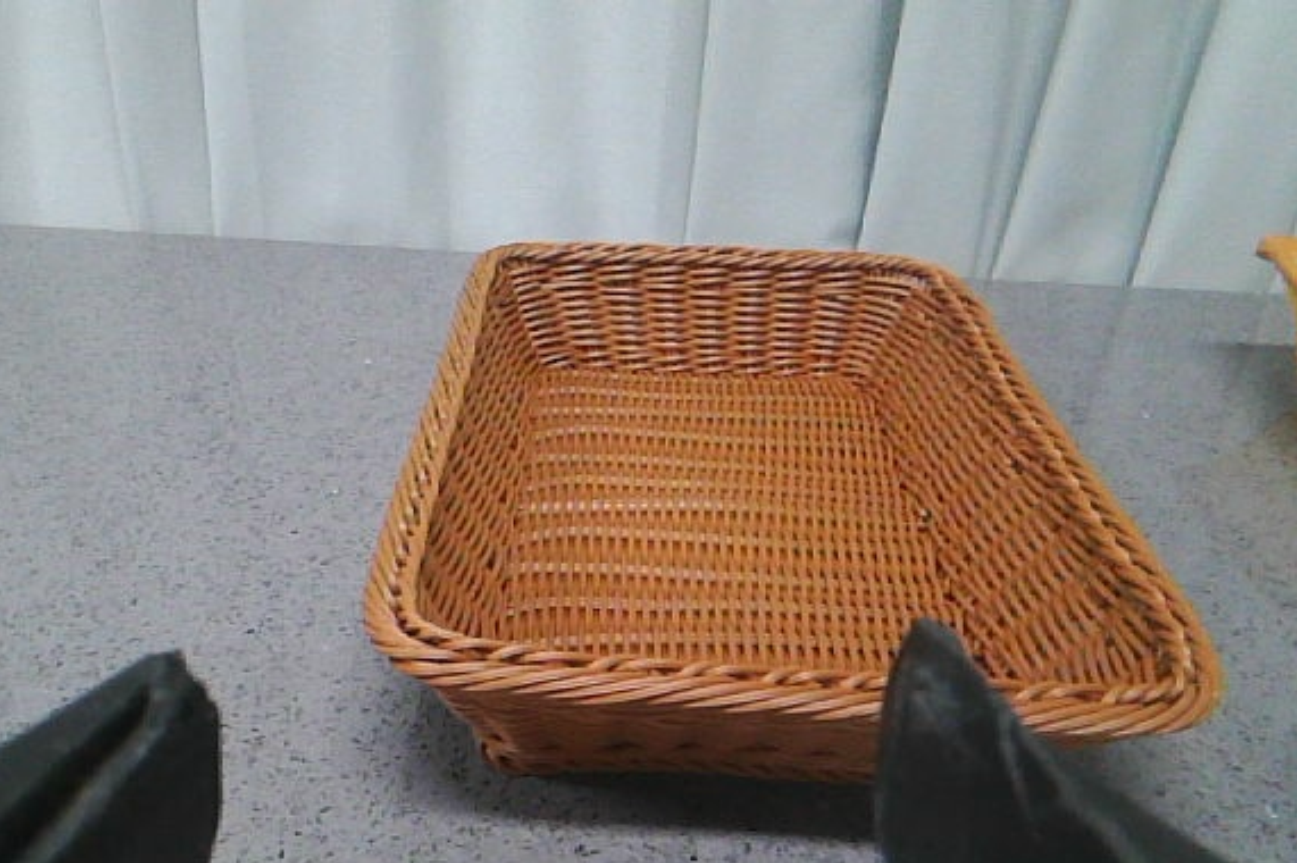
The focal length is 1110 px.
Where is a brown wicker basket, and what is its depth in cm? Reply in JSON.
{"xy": [698, 475], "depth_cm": 50.0}
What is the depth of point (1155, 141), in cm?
72.0
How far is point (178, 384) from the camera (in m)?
0.574
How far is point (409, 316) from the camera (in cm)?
66.5
